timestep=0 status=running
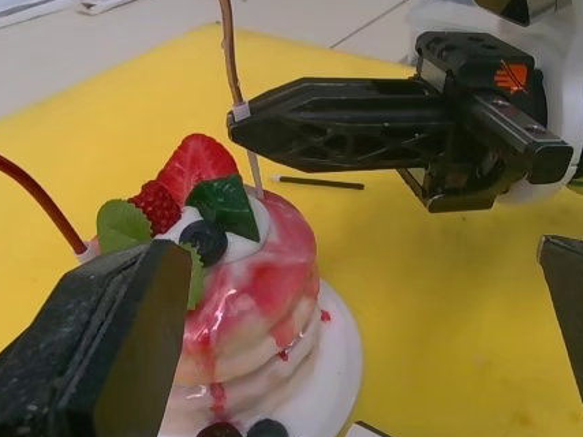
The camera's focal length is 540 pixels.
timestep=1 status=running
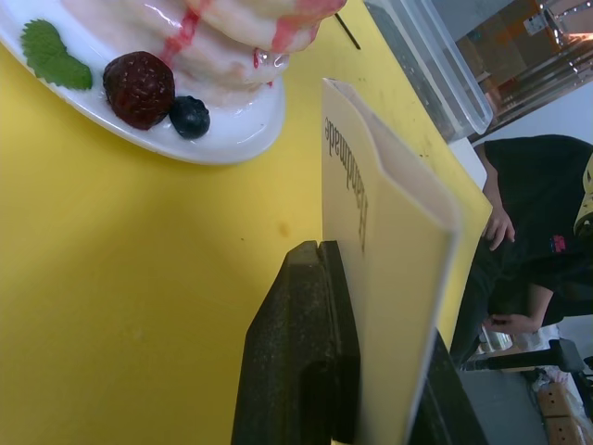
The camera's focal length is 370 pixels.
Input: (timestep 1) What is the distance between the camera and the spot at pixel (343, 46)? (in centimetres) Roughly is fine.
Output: 30 centimeters from the camera.
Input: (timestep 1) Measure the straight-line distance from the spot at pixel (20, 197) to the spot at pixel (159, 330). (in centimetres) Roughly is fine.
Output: Looks like 5 centimeters.
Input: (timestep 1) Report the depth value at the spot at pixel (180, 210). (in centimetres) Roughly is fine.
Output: 12 centimeters, roughly.
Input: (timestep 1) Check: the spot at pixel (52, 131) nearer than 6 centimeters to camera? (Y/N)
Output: N
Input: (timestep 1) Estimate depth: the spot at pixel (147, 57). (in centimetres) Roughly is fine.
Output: I'd estimate 10 centimeters.
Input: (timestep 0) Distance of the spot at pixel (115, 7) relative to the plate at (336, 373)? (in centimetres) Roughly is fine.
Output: Around 64 centimeters.
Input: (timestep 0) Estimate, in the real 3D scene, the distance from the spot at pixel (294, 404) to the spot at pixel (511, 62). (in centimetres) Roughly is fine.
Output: That's roughly 14 centimeters.
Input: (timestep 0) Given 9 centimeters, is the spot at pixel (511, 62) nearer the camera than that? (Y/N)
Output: N
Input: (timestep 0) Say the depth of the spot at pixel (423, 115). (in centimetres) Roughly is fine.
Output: 18 centimeters from the camera.
